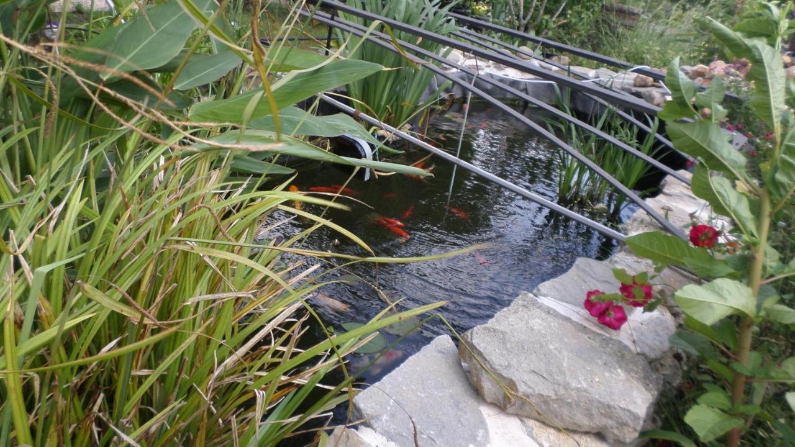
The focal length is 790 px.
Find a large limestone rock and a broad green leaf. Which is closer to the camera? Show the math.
Large limestone rock: at (561, 371), depth ≈ 168.8 cm
Broad green leaf: at (304, 150), depth ≈ 125.4 cm
Compare the depths: 125.4 < 168.8
Answer: broad green leaf
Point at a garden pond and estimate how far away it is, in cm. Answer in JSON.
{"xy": [445, 229], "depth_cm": 270.2}
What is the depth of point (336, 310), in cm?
215.1
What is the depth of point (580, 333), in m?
1.82
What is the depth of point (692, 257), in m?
1.59
